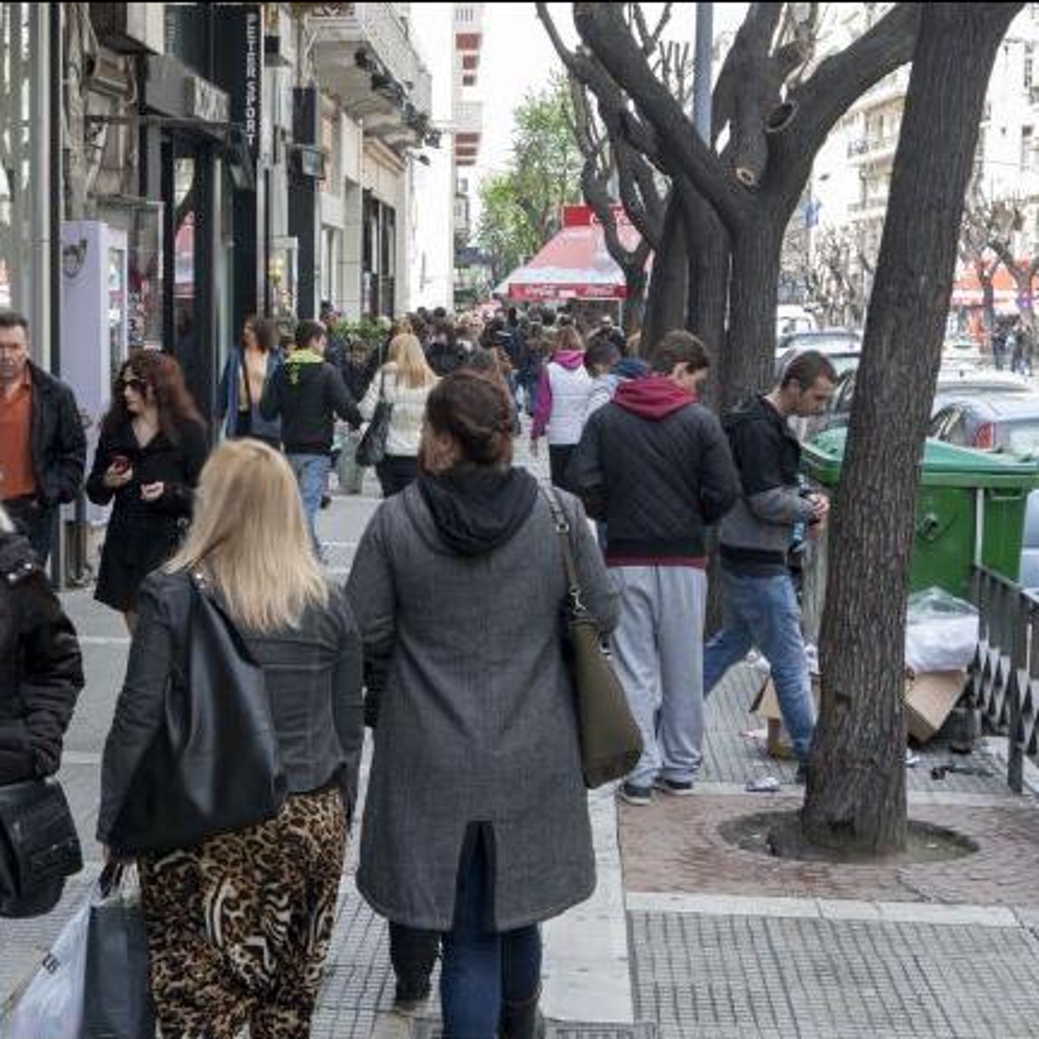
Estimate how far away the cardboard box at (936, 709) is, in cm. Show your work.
Endpoints: (928, 673), (928, 741)
Real size ≈ 30.0 cm
Size in the image = 741 − 673 = 68 px
Focal length ≈ 2160 px
Depth = focal length × real size / size in the image = 2160 × 30.0 / 68 = 952.9 cm
